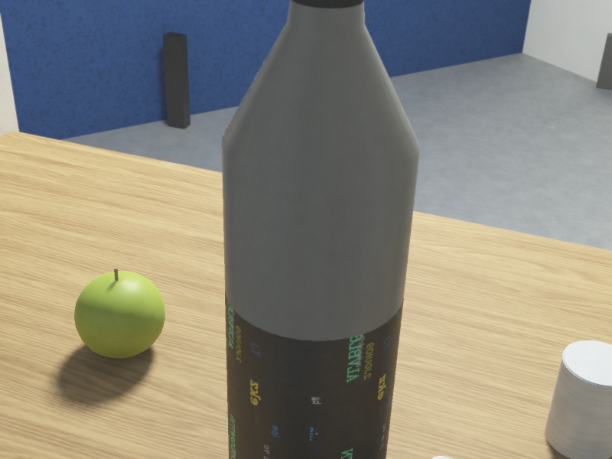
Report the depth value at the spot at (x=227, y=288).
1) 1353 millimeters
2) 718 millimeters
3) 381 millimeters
3) 381 millimeters

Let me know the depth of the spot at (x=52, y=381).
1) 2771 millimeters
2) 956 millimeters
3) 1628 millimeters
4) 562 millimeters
4) 562 millimeters

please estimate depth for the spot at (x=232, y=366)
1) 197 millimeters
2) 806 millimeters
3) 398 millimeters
3) 398 millimeters

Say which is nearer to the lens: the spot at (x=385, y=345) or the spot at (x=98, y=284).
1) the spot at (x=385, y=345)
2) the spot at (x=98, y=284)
1) the spot at (x=385, y=345)

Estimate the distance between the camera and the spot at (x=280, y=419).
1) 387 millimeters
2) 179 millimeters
1) 387 millimeters

